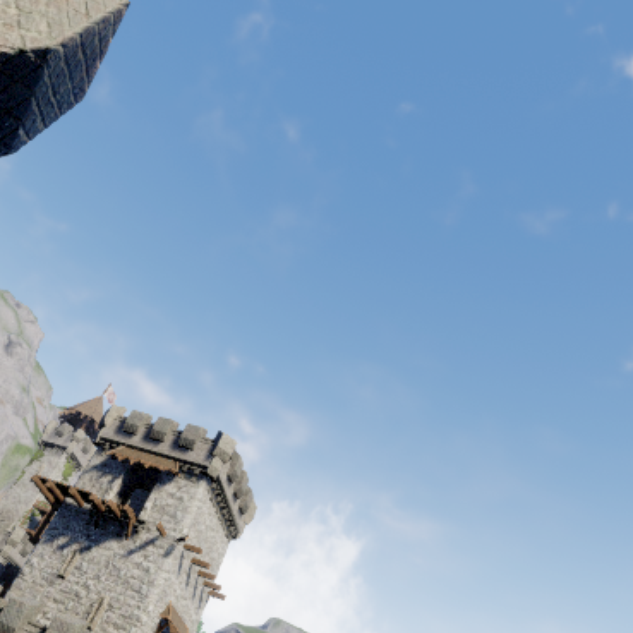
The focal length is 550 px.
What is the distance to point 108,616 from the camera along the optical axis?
35.1 m

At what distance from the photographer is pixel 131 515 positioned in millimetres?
38047

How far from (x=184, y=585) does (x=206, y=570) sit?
3.76 metres

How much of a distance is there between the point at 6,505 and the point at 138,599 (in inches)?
1977

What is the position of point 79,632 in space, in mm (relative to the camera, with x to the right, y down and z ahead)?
(-12618, 16200, 29304)

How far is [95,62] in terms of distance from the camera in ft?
15.7

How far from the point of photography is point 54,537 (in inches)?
1521

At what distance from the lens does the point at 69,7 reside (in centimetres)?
393

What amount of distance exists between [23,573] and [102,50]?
41.9 meters

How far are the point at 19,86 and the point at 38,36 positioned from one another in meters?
0.43

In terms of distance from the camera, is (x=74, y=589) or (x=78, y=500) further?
(x=78, y=500)

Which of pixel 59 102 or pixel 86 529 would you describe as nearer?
pixel 59 102

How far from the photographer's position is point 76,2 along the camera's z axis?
3.99 metres

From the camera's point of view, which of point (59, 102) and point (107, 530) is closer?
point (59, 102)

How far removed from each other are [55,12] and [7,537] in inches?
3093

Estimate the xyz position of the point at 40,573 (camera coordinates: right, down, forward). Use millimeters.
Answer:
(-18852, 17004, 37005)

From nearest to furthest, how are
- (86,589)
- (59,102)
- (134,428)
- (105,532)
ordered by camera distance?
(59,102) < (86,589) < (105,532) < (134,428)

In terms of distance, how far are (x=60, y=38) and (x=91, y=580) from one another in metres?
40.2

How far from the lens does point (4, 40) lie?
3.42 meters

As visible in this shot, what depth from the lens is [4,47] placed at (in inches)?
134

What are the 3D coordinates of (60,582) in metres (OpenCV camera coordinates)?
(-17.17, 17.25, 36.56)

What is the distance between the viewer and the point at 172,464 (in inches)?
1631

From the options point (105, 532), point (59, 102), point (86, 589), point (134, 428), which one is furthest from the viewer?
point (134, 428)
